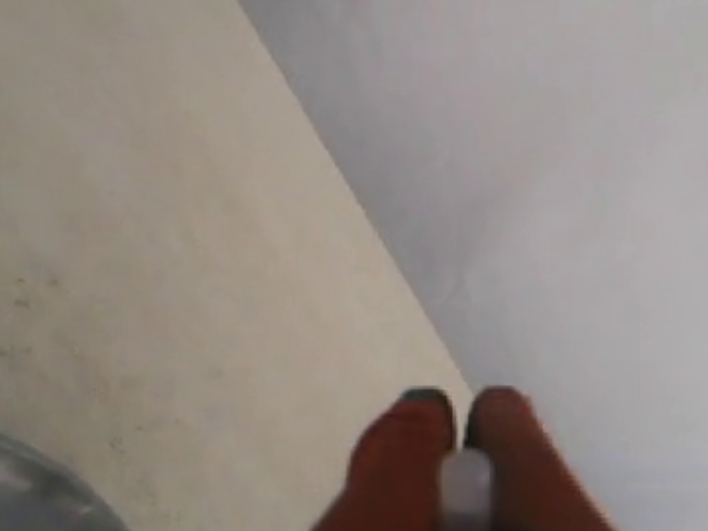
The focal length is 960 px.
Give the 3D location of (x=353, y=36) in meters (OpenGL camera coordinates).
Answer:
(-0.001, 0.194, -0.812)

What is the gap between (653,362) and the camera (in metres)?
0.993

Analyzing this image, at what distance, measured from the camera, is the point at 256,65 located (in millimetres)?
657

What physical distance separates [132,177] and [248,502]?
6.49 inches

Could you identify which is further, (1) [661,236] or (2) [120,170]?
(1) [661,236]

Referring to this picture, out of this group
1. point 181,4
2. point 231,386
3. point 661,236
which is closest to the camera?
point 231,386

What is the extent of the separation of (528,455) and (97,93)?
40.5cm

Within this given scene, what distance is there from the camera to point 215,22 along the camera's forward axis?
61.5 centimetres

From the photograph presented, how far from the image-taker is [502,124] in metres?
0.848

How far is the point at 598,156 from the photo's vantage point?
85.2cm

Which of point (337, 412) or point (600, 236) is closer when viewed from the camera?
point (337, 412)

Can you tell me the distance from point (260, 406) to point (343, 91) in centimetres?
40.0

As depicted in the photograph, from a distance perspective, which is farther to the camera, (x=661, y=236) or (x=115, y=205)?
(x=661, y=236)

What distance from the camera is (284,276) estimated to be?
0.596m

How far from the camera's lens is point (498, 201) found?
90.3 cm

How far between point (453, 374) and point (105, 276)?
490 mm

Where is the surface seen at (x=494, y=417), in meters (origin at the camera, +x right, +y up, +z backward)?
(0.015, -0.017, -0.106)

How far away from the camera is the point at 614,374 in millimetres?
1015

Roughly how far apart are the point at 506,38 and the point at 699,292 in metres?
0.332

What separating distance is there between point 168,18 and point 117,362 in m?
0.225

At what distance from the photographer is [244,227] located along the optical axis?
1.861 feet

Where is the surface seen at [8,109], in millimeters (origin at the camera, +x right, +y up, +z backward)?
(-137, 63, -403)

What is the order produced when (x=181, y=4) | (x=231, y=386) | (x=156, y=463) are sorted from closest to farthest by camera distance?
(x=156, y=463) → (x=231, y=386) → (x=181, y=4)
